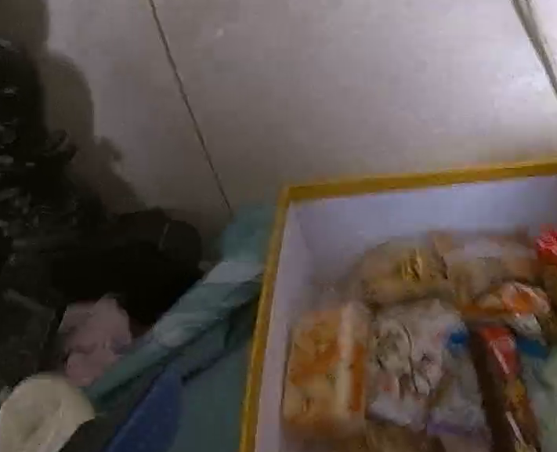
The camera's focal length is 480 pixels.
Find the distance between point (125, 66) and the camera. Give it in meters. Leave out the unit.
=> 0.366
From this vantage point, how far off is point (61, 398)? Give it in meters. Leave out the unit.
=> 0.269
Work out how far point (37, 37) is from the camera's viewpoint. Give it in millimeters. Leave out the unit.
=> 351
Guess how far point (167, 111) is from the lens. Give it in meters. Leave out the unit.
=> 0.392
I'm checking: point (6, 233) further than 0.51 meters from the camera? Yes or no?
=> no
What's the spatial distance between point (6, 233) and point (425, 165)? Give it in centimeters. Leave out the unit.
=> 38.3
